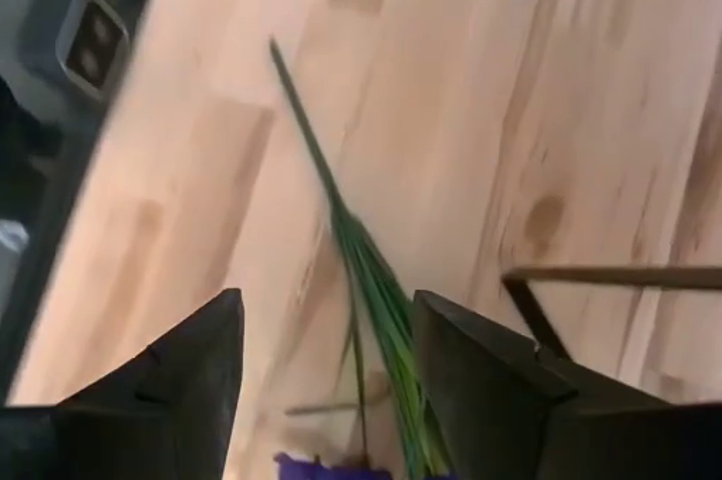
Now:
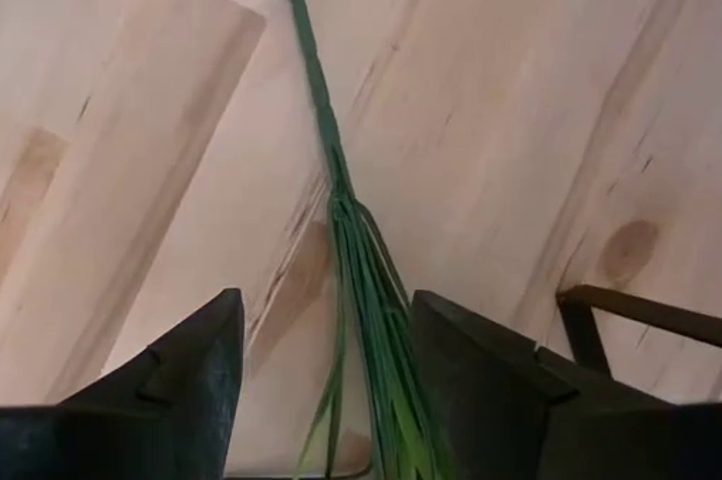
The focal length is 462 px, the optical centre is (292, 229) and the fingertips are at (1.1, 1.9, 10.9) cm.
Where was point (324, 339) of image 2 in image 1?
[343, 308]
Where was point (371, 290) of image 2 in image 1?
[368, 273]
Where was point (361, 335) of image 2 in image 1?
[367, 303]
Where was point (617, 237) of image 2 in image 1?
[534, 212]
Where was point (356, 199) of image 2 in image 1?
[349, 213]
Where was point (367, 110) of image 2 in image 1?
[347, 157]
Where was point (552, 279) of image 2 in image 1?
[492, 252]
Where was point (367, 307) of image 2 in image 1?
[368, 284]
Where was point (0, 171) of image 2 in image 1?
[127, 229]
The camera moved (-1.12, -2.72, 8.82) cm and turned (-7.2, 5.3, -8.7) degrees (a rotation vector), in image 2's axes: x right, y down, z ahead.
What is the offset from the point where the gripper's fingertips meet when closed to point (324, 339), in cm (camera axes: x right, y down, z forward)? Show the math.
Same point in image 1: (343, 308)
Lens distortion: small
Corrected for the turn = (343, 308) rotated by (7.2, -5.3, 8.7) degrees = (292, 253)
Disparity in y = 253 - 339 = -86 px
Pixels from centre = 253 - 229 = 24 px
Depth = (focal length · move down - pixels from centre · move ahead) / disparity = (462 · (-2.72) - 24 · 8.82) / (-86) = (-1256.64 - 211.68) / (-86) = -1468.32 / (-86) = 17.1 cm
Right of the camera = (x - centre x) · depth / focal length = (324 - 292) · 17.1 / 462 = 1.2 cm
Down from the camera = (y - centre y) · depth / focal length = (339 - 229) · 17.1 / 462 = 4.1 cm
Offset = (right, down, depth) - fingertips = (1.2, 4.1, 17.1) - (1.1, 1.9, 10.9) = (0.1, 2.2, 6.2) cm
Would closing now pinch that exact spot? no
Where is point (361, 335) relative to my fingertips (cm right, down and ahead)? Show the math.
Same point in image 1: (367, 303)
Lens distortion: small
Corrected for the turn = (367, 303) rotated by (7.2, -5.3, 8.7) degrees = (316, 251)
Disparity in y = 251 - 335 = -84 px
Pixels from centre = 251 - 229 = 22 px
Depth = (focal length · move down - pixels from centre · move ahead) / disparity = (462 · (-2.72) - 22 · 8.82) / (-84) = (-1256.64 - 194.04) / (-84) = -1450.68 / (-84) = 17.3 cm
Right of the camera = (x - centre x) · depth / focal length = (361 - 292) · 17.3 / 462 = 2.6 cm
Down from the camera = (y - centre y) · depth / focal length = (335 - 229) · 17.3 / 462 = 4.0 cm
Offset = (right, down, depth) - fingertips = (2.6, 4.0, 17.3) - (1.1, 1.9, 10.9) = (1.5, 2.1, 6.4) cm
Would closing now pinch that exact spot? no
